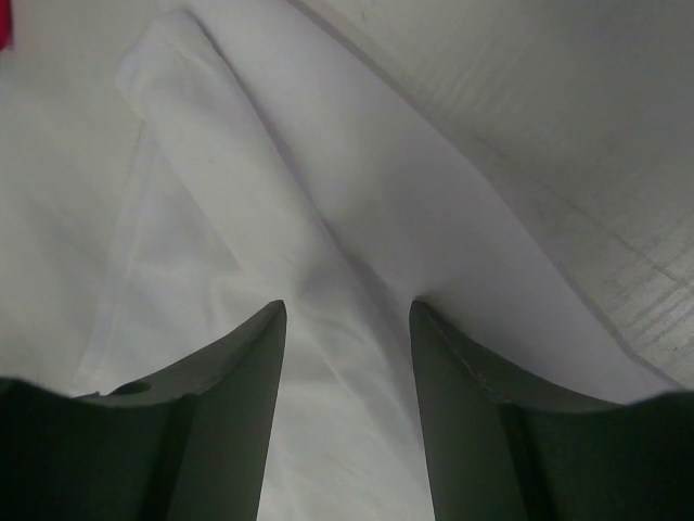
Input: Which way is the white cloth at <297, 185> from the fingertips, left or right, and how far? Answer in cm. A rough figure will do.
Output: Left: 2cm
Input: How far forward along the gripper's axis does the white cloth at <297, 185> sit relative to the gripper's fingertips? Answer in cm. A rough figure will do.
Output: 5cm
